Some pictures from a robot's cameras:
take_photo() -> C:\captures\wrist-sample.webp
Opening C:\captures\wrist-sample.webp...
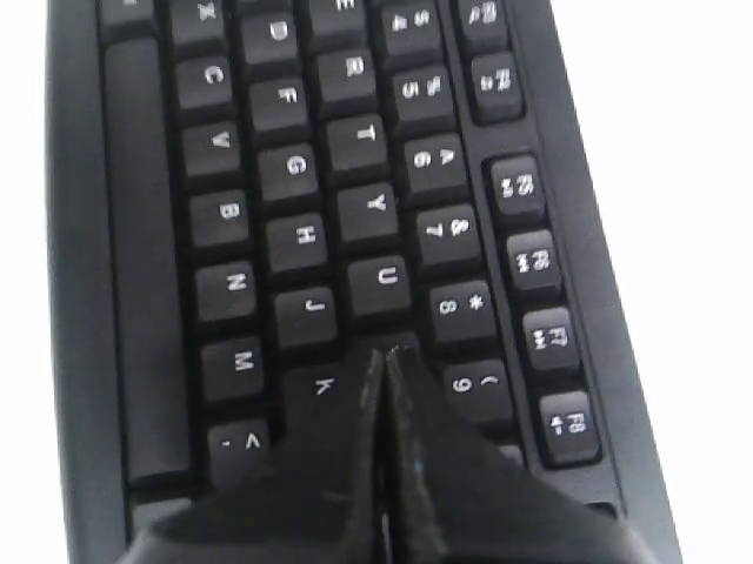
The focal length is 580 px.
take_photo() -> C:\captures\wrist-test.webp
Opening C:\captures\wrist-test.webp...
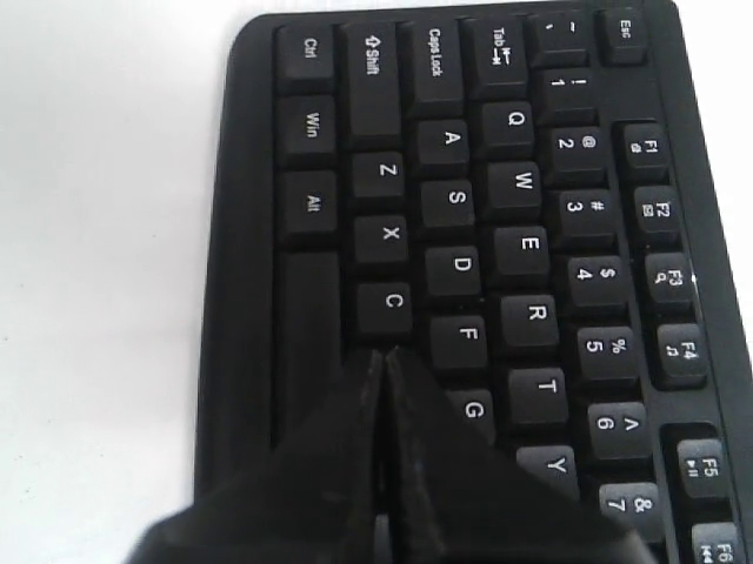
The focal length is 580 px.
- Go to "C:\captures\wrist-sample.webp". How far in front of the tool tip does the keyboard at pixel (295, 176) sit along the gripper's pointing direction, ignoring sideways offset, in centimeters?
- 4.6cm
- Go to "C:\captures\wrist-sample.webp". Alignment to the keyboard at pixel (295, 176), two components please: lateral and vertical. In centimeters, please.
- left 2.1cm; up 4.1cm
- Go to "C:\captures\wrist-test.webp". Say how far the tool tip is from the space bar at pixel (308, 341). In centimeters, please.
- 3.8cm
